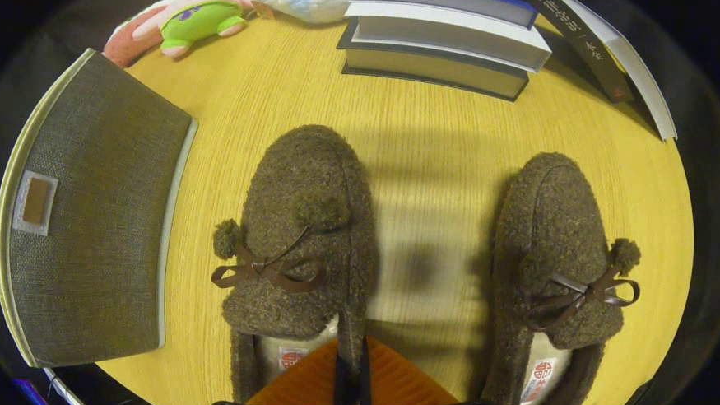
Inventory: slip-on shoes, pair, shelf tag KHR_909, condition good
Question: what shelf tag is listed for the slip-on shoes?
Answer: The shelf tag listed is KHR_909.

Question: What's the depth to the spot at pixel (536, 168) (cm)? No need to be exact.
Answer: The spot at pixel (536, 168) sits about 14 cm away.

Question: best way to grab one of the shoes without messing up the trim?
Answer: Pinch it gently by the side wall near the opening and keep clear of the bow and pom-poms.

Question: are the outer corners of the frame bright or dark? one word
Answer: Dark

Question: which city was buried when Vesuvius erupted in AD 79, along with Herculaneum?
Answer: Pompeii was buried in that eruption too.

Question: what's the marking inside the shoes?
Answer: There's a red emblem on a pale label on each insole.

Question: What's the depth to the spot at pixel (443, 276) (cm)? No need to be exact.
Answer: It's 18 cm away.

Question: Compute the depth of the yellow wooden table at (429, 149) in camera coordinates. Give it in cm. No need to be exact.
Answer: The camera is 21 cm from the yellow wooden table at (429, 149).

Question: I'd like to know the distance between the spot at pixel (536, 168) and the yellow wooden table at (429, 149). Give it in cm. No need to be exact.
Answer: Looks like 9 cm.

